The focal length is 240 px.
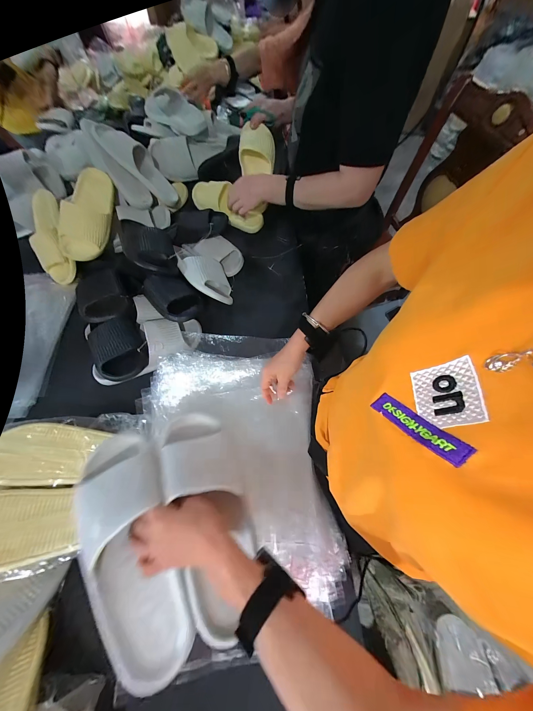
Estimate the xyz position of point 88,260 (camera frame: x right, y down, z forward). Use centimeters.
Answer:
(-52.2, -28.0, 69.9)

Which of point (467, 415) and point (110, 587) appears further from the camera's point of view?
point (110, 587)

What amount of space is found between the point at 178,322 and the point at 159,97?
3.329 ft

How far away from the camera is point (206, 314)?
60.2 cm

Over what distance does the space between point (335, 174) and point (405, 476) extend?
2.029ft

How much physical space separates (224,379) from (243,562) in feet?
1.028

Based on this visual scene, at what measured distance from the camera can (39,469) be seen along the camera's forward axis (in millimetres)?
429

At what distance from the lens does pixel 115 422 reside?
47.4cm

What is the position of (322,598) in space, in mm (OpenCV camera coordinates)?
(82, 359, 351)

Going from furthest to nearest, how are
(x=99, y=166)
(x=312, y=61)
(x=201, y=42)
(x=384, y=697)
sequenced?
(x=201, y=42) → (x=99, y=166) → (x=312, y=61) → (x=384, y=697)

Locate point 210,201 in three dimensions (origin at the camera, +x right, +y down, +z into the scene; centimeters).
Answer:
(-18.6, -51.2, 79.1)

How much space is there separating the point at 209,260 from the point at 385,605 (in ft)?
2.937

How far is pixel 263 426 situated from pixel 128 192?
2.709 feet

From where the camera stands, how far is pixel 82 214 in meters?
0.664

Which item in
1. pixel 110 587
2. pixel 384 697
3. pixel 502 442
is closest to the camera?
pixel 502 442

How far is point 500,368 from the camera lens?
0.137 m

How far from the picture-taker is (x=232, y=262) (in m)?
0.706

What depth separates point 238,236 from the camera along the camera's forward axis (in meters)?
0.758

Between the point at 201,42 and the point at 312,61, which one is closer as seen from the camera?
the point at 312,61

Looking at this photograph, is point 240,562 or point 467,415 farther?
point 240,562

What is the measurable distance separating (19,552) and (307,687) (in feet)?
1.484

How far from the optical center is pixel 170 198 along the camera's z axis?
83.4cm

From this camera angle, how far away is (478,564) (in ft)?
0.403
